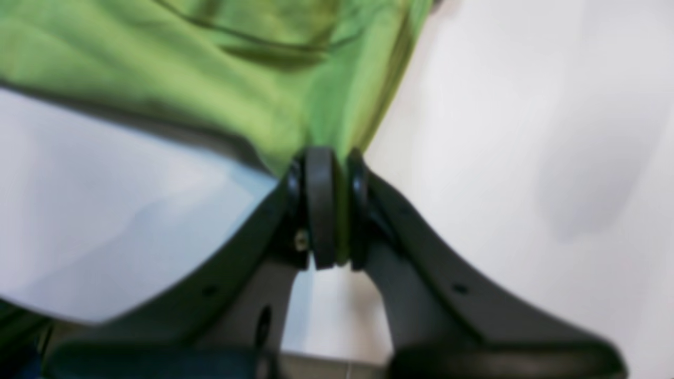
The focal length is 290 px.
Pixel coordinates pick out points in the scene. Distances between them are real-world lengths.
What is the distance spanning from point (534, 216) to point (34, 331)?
0.417m

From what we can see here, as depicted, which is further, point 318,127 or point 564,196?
point 564,196

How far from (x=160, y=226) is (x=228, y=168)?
4.0cm

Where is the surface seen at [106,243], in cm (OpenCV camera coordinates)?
(-10.2, 2.4, 12.7)

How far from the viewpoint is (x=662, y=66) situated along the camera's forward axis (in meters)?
0.166

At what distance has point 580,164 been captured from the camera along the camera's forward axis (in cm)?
16.4

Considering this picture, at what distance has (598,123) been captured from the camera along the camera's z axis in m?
0.164

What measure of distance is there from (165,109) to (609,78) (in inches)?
9.12

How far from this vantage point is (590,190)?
16.7 centimetres

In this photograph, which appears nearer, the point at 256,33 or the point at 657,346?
the point at 256,33

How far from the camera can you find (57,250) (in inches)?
4.87

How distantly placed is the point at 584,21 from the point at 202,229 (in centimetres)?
22.9

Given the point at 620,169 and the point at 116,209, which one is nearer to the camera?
the point at 116,209

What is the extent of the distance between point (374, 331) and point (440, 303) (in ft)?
0.362

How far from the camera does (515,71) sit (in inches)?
6.01

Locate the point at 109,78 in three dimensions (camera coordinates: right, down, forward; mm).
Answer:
(-90, -44, 113)

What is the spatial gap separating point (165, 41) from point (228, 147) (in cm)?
4.9

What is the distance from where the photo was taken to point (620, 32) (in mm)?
160

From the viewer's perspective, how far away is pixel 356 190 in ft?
0.307

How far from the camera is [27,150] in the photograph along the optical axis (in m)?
0.119

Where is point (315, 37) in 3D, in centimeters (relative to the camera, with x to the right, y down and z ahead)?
(-1.0, -6.7, 12.7)
